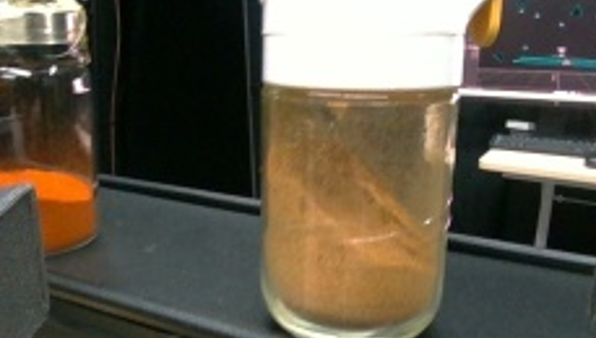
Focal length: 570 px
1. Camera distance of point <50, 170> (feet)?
0.7
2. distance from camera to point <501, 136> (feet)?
5.7
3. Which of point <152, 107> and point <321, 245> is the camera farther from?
point <152, 107>
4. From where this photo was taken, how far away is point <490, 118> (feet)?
6.3
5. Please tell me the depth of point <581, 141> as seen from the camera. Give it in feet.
5.4
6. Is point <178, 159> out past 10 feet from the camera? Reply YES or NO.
NO.
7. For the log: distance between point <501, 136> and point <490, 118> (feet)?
0.7
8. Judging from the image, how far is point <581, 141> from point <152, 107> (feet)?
4.0
